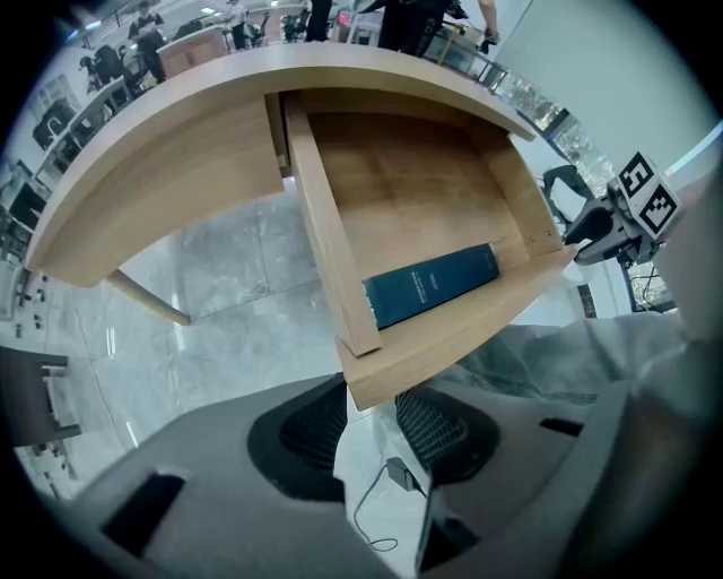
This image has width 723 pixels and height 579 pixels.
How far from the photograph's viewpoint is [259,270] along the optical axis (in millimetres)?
449

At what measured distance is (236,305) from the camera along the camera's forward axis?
41.1cm

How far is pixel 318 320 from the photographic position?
1.464 feet

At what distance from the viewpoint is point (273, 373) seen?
0.39m

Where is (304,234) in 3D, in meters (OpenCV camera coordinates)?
(-0.199, -0.174, 0.509)

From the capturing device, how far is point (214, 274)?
1.365ft

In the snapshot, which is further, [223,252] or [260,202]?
[260,202]

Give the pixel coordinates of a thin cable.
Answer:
(356, 515)

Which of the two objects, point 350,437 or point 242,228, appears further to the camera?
point 242,228

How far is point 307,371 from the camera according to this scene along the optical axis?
407mm

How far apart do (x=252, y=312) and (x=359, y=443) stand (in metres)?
0.47

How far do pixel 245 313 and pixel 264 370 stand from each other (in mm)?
161

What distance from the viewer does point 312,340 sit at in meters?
0.43

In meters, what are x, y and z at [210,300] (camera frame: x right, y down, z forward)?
(-0.456, 0.030, 0.396)

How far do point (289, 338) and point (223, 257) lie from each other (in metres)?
0.34

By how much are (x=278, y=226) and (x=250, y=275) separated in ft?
0.59

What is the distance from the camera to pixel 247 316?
41.0 centimetres
